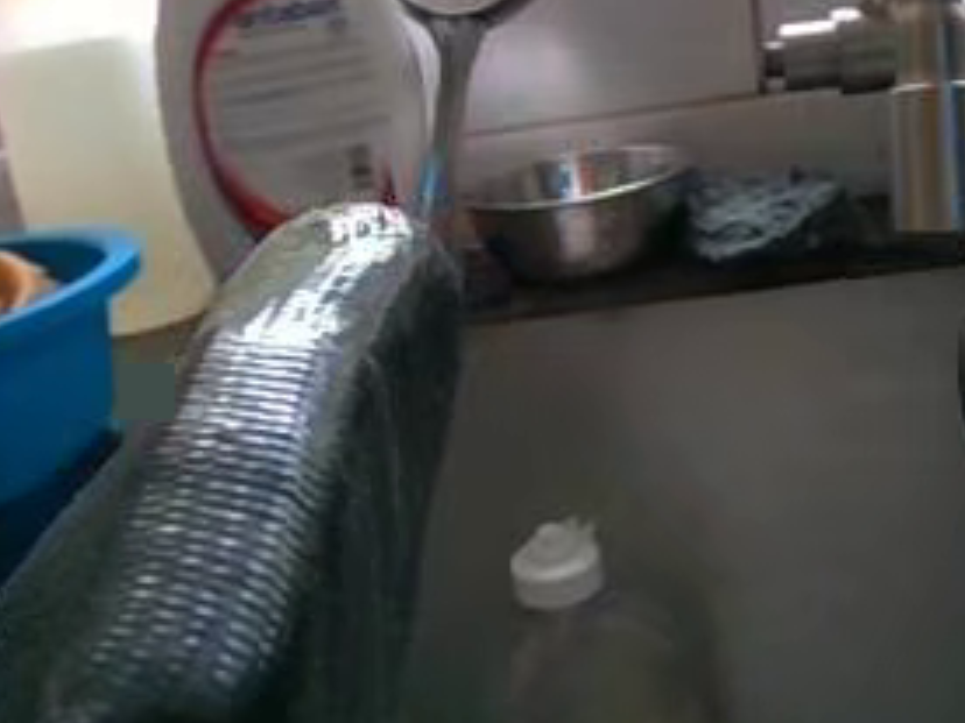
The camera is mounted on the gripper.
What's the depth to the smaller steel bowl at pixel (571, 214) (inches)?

~19.5in

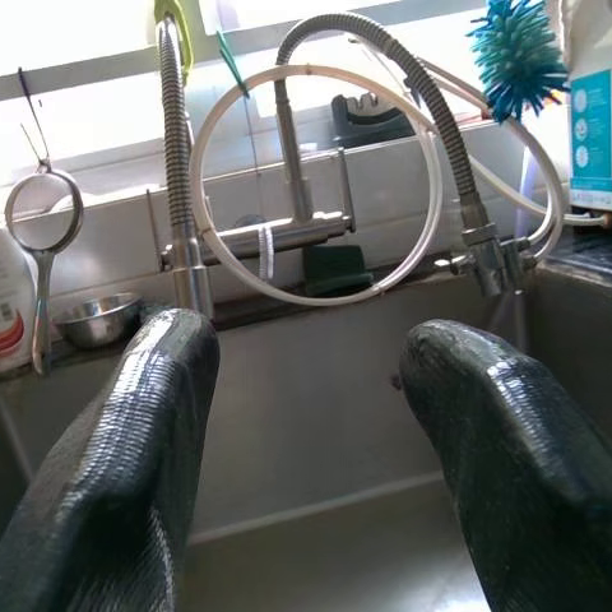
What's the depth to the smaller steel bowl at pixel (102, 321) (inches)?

~18.9in

